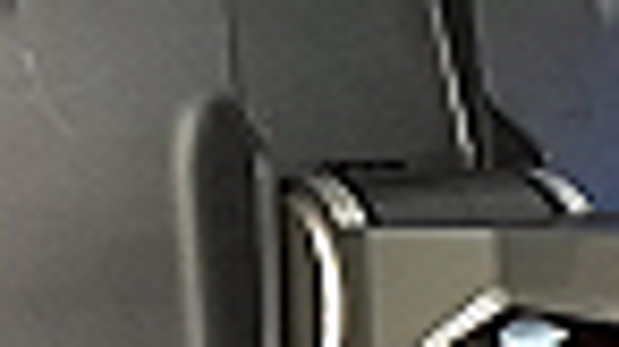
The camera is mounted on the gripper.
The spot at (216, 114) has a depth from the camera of 448 mm.
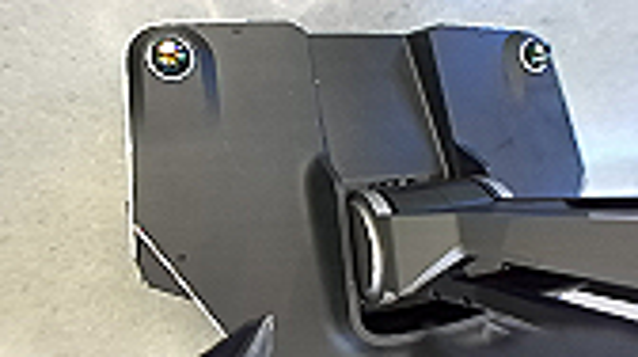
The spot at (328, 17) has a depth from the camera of 773 mm.
